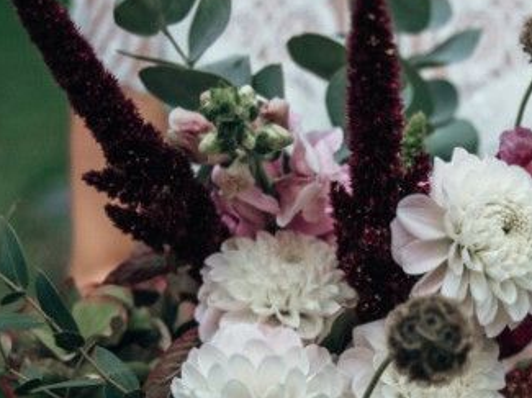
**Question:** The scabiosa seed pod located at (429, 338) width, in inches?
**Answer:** Probably around 1.5 inches.

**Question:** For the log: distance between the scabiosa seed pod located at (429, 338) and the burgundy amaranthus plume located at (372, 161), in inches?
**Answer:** I get 4.8 inches.

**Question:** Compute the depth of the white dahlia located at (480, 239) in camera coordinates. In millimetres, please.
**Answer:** 1059 millimetres, roughly.

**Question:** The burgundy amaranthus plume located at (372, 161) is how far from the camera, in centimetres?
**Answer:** It's roughly 105.1 centimetres from the lens.

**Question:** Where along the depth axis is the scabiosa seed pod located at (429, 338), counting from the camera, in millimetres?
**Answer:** Depth: 966 millimetres.

